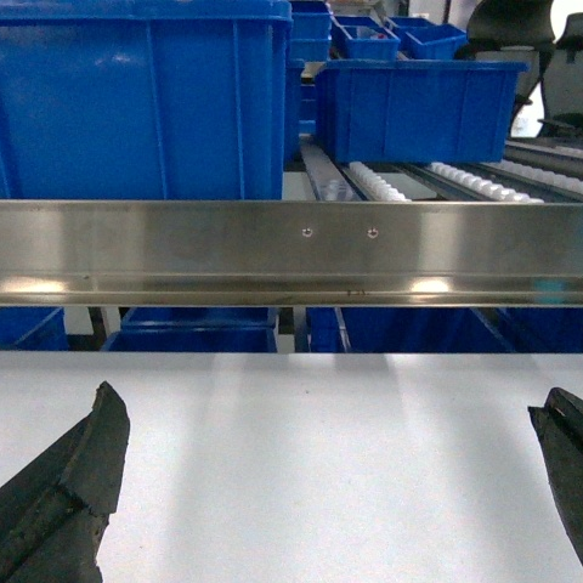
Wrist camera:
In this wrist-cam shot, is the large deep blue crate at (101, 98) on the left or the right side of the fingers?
left
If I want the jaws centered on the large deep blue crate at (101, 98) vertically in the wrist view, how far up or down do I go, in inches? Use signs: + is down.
-0.5
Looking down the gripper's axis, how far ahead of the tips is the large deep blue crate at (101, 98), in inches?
13.6
